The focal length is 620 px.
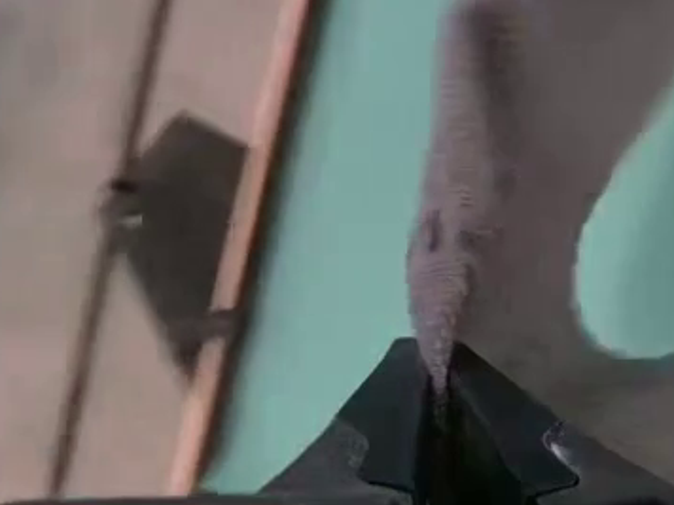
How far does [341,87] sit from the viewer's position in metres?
0.531

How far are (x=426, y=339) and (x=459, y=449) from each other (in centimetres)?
2.2

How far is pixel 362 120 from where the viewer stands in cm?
51.3

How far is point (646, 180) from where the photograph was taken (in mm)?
372

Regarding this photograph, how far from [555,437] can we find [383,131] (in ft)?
1.472

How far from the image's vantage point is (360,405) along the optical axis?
0.258ft

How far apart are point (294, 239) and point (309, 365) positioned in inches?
4.27

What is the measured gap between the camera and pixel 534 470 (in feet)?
0.200

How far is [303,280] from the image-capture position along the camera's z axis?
1.660ft

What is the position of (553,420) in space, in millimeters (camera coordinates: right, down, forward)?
(27, 21, 73)

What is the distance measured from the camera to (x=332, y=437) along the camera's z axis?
0.070 metres

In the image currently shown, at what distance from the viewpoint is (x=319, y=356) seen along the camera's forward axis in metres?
0.478

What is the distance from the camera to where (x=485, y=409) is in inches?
3.00

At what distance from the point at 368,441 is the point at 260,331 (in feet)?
1.497

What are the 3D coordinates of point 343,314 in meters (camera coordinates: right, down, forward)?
(0.006, 0.048, 0.474)

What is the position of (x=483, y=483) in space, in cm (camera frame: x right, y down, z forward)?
(1.8, 2.8, 7.3)

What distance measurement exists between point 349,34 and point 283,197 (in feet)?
0.503

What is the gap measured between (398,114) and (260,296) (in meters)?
0.190
